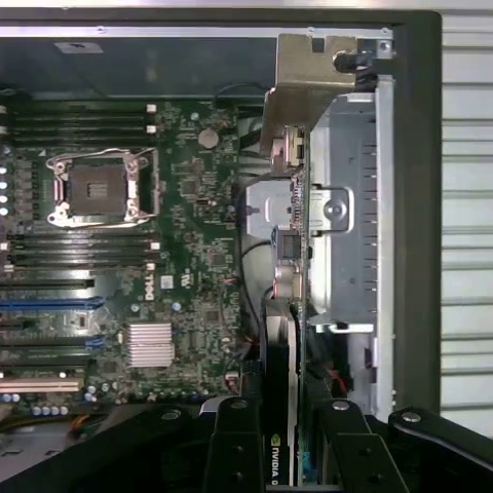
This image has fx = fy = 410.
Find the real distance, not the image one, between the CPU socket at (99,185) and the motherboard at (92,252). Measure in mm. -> approximately 68 mm
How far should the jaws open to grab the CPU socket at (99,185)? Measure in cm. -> approximately 10.3 cm
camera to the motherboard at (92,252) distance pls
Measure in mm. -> approximately 410 mm
